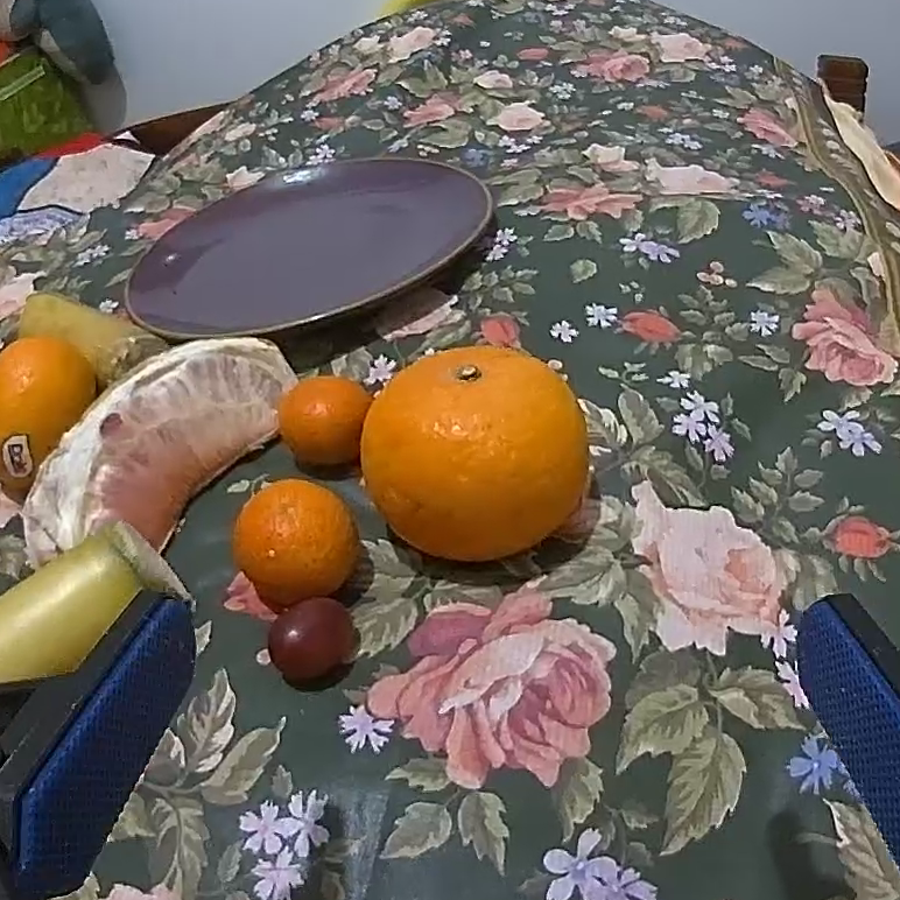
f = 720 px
If I'm looking into the lens and want the dark small fruit at <309, 638> moved next to the orange at <477, 443>, do I move it to my right or left?
left

If the orange at <477, 443> and the dark small fruit at <309, 638> were each laid flat in a case, which would need the shorter case, the orange at <477, 443> or the dark small fruit at <309, 638>?
the dark small fruit

Would cropping away the left half of the photo leave the dark small fruit at <309, 638> in it?
no

Would a sleeve tailored to the orange at <477, 443> be too loose on the dark small fruit at <309, 638>?
yes

